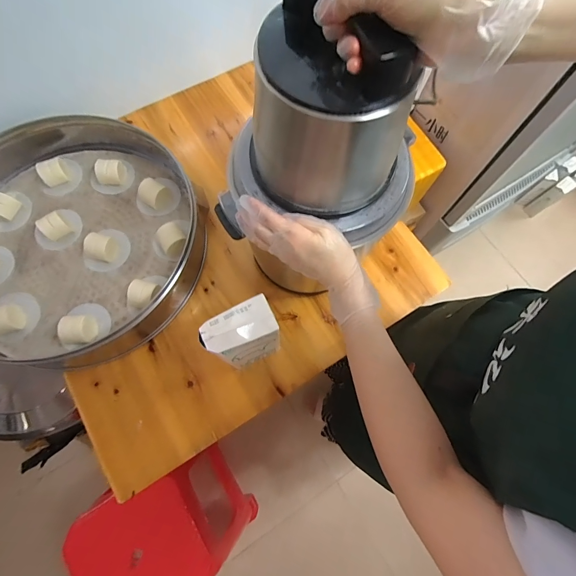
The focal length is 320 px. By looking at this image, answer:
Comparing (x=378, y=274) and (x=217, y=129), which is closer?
(x=378, y=274)

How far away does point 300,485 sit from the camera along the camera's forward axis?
3.982 feet

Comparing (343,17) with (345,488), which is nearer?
(343,17)

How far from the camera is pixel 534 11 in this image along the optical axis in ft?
0.70

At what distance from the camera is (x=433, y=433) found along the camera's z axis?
0.31m

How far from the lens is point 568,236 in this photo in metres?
1.49

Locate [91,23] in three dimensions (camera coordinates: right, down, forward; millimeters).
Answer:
(-673, -905, 1112)

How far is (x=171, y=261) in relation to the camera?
0.68 meters

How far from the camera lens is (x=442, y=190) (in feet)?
3.69

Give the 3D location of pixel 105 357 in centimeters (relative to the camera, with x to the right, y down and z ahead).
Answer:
(-34.6, 13.1, 61.5)

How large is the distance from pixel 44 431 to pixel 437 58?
1.21m

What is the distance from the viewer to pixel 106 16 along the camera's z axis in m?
1.10

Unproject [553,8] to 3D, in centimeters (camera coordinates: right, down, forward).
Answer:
(18.3, -19.2, 22.3)

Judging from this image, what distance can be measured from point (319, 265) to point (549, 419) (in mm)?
243

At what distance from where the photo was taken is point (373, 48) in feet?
0.82

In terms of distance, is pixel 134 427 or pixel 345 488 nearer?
pixel 134 427

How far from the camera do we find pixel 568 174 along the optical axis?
141.5 cm

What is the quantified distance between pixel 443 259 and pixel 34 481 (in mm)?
2136

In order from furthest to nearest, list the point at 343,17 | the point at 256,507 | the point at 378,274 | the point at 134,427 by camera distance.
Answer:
the point at 256,507 → the point at 378,274 → the point at 134,427 → the point at 343,17

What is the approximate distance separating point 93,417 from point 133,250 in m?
0.33

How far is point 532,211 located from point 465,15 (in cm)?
171.9

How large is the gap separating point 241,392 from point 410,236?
0.49 metres

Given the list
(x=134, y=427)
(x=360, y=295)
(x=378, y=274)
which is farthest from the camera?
(x=378, y=274)
